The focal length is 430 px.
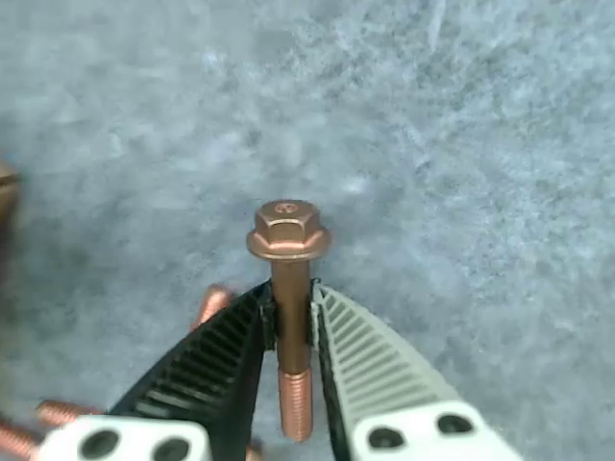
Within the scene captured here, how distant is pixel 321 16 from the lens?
115mm

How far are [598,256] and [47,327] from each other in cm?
17.9

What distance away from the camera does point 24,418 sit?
157 mm

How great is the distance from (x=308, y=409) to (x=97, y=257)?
83mm

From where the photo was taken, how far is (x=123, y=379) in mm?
152

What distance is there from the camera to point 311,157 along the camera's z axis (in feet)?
0.416

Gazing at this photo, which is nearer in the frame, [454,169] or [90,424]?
[90,424]

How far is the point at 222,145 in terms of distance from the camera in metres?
0.126

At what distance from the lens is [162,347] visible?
147mm

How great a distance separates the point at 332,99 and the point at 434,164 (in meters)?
0.035

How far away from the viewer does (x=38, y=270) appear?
0.140 metres

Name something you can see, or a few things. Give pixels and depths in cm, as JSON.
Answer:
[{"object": "bolt", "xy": [288, 235], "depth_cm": 10.9}]

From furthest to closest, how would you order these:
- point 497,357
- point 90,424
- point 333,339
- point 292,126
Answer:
point 497,357 → point 292,126 → point 333,339 → point 90,424

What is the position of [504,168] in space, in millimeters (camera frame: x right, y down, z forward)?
(57, -18, 126)

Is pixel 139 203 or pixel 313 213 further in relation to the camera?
pixel 139 203

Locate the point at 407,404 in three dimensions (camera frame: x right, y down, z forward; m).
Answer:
(0.019, 0.033, 0.081)

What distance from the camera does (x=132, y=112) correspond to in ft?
0.407

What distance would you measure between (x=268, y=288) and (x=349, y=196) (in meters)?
0.036
